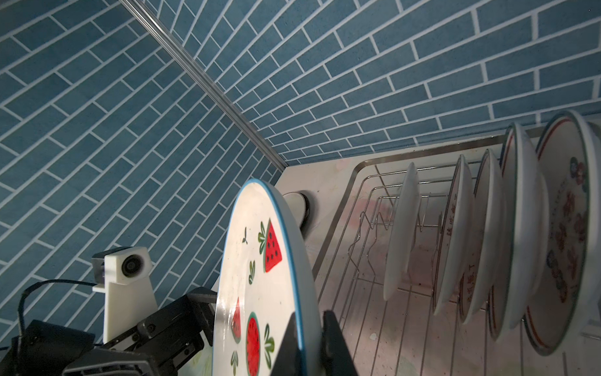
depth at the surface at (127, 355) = 16 centimetres
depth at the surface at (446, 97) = 44 centimetres
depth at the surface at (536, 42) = 32 centimetres
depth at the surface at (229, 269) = 22 centimetres
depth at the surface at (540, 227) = 15 centimetres
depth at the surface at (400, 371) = 29 centimetres
